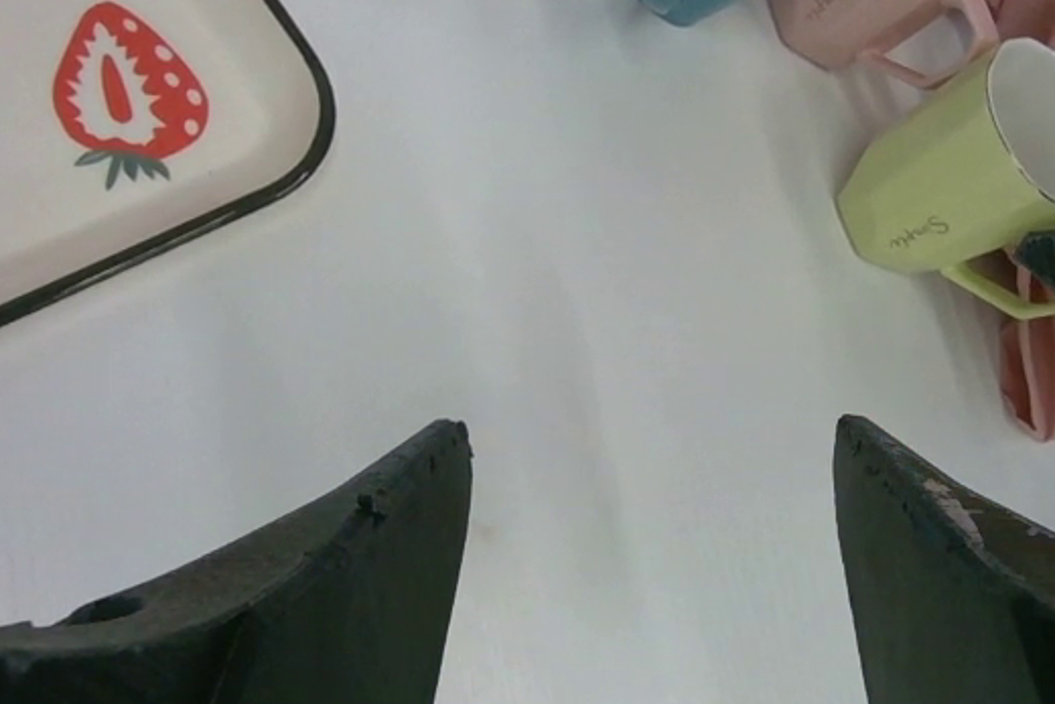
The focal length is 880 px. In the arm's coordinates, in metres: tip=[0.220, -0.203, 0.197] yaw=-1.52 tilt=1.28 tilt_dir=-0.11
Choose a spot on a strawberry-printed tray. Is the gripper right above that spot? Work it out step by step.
Strawberry-printed tray: pixel (57, 90)
Spot straight below the gripper: (401, 554)
Gap right in the picture ≈ -0.130 m
Gap up in the picture ≈ 0.144 m
Picture right, in the arm's axes = (cos(yaw), sin(yaw)) = (cos(-1.52), sin(-1.52)) = (0.051, -0.999)
Picture up, in the arm's axes = (-sin(yaw), cos(yaw)) = (0.999, 0.051)
Move = gap right × picture right + gap up × picture up = -0.130 × (0.051, -0.999) + 0.144 × (0.999, 0.051) = (0.137, 0.137) m
Goal = tip + move = (0.220, -0.203) + (0.137, 0.137) = (0.357, -0.066) m
Length of the move = √(0.137² + 0.137²) = 0.194 m
Lined up (within 0.02 m)? 0.194 ≥ 0.02, so no
